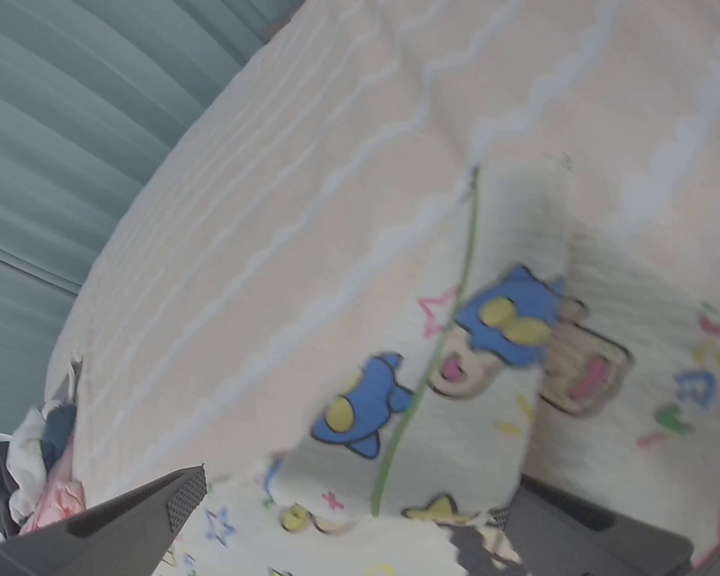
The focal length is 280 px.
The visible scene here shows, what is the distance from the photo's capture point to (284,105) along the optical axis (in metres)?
0.333

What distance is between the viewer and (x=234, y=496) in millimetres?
122

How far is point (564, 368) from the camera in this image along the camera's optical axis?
0.240 ft

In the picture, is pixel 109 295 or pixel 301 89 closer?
pixel 301 89

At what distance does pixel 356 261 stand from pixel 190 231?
0.270m

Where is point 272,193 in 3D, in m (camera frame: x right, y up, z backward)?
(-0.077, 0.086, -0.244)

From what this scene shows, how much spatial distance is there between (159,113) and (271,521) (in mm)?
1286

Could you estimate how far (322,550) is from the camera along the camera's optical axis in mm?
90

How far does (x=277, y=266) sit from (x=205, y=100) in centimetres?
114.7

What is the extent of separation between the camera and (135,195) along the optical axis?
3.084ft

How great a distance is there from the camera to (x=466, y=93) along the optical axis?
160 millimetres

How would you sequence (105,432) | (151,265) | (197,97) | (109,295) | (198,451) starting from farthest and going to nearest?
(197,97)
(109,295)
(151,265)
(105,432)
(198,451)

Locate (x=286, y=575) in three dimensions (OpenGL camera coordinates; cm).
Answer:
(-3.3, -13.8, -9.1)

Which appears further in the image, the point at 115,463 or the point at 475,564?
the point at 115,463

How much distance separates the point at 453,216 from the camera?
13.3 cm

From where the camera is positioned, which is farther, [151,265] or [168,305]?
[151,265]

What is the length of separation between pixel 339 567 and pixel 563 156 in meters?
0.212

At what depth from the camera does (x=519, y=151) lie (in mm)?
130

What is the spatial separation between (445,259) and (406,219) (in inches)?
1.50

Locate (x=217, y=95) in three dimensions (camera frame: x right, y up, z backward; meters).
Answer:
(-0.533, 0.776, -0.926)

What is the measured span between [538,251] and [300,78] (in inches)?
15.20

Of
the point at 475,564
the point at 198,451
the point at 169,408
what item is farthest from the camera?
the point at 169,408

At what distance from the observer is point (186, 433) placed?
16.9 centimetres
